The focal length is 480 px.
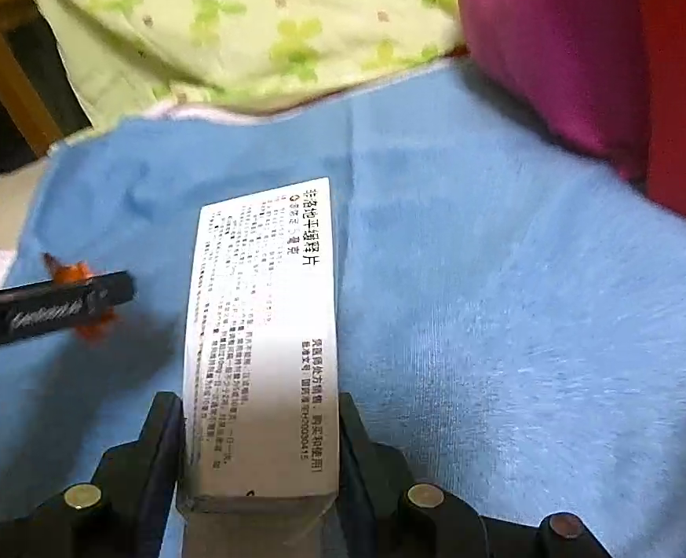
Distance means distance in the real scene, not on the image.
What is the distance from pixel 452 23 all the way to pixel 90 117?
0.829 m

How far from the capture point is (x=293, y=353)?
0.108 m

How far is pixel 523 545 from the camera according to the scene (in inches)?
2.86

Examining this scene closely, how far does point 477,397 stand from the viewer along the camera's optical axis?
225 millimetres

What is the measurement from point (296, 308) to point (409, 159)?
331mm

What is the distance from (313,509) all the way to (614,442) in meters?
0.156

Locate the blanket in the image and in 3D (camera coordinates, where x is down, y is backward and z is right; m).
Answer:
[515, 313], at (0.019, -0.255, 0.096)

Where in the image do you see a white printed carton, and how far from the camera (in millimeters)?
(260,344), 110 millimeters

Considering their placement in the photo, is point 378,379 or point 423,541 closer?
point 423,541

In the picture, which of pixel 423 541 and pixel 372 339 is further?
pixel 372 339

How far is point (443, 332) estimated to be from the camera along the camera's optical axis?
0.262 m

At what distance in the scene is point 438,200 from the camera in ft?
1.174

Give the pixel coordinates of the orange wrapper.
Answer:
(75, 273)

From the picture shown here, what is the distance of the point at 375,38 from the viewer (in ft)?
2.292

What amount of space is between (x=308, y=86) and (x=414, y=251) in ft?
1.571

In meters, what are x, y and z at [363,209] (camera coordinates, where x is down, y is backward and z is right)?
(-0.054, -0.376, 0.017)

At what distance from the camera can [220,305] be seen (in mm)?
119

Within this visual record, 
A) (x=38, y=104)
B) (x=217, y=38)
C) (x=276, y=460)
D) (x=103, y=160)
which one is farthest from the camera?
(x=38, y=104)

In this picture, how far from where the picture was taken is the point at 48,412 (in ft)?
1.052

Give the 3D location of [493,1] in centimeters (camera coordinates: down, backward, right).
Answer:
(-24.0, -36.3, 14.5)
